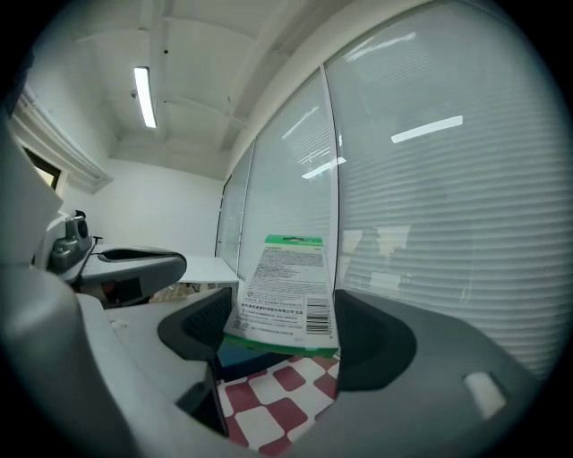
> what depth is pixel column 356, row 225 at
~39.3 cm.
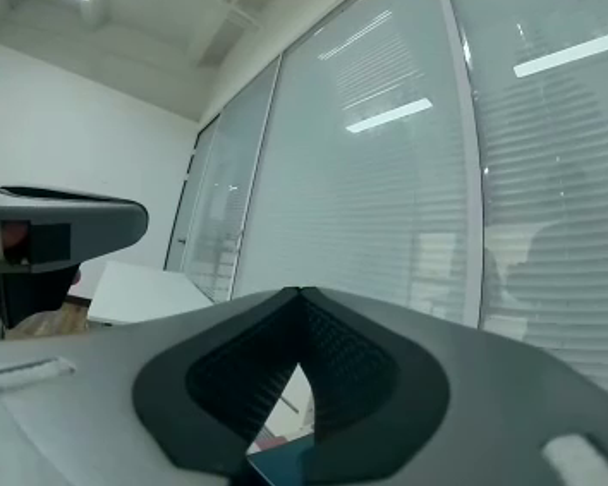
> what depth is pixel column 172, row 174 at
~269.9 cm.
